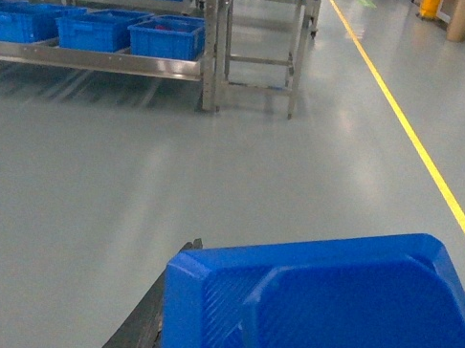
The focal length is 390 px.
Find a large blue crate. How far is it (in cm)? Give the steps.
Pixel: (173, 40)
Endpoints: (131, 36), (199, 42)
Size in pixels = √((199 − 131)² + (42 − 36)²) = 68 px
Physical size ≈ 36.3 cm
Distance from the camera = focal length × physical size / size in pixels = 390 × 36.3 / 68 = 208.2 cm
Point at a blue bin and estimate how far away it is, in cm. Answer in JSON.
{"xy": [309, 319], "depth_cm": 6.2}
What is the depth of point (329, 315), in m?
0.062
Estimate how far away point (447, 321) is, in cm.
6.1
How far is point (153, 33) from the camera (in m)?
2.055
